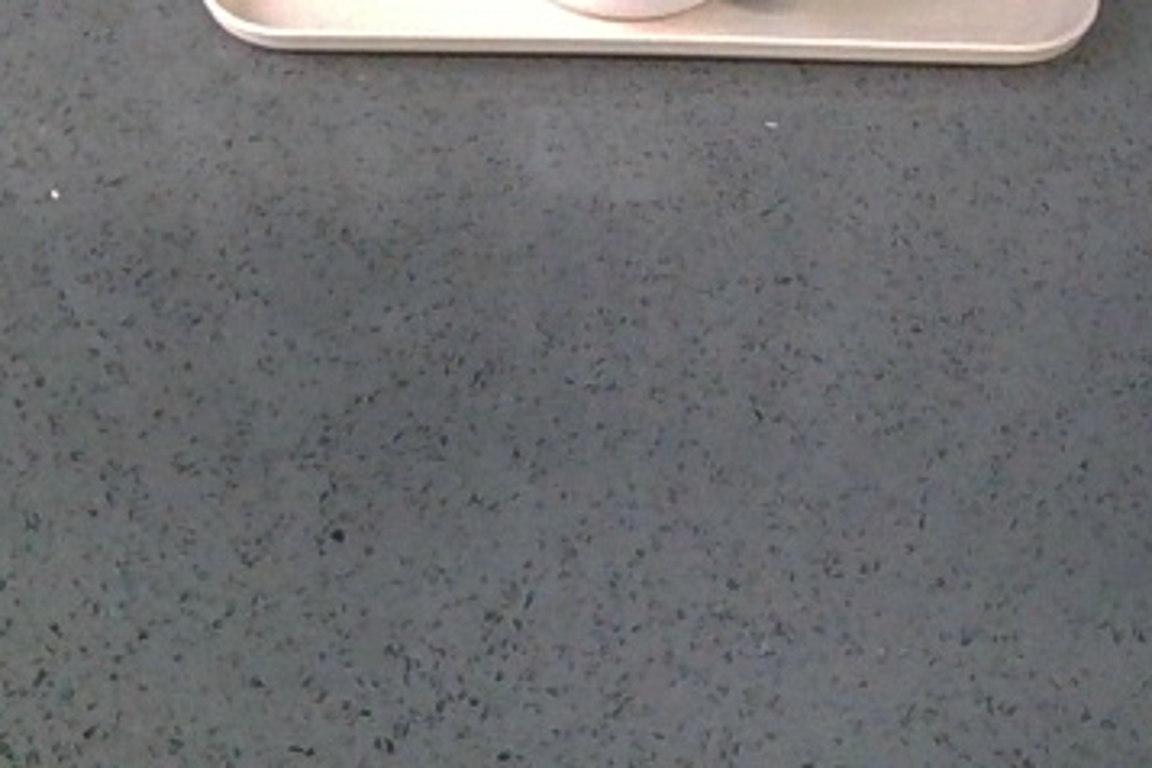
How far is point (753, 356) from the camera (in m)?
0.356
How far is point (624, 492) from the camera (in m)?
0.327
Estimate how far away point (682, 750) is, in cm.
28.9
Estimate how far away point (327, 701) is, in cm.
29.4
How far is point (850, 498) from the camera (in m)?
0.329
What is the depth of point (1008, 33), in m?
0.431
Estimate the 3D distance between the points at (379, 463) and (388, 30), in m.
0.182
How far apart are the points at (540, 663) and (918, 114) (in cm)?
22.0
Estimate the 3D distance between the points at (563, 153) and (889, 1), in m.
0.134
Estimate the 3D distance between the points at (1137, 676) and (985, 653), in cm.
3.7
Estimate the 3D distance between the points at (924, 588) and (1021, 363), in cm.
7.8
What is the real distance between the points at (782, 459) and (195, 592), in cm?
15.4
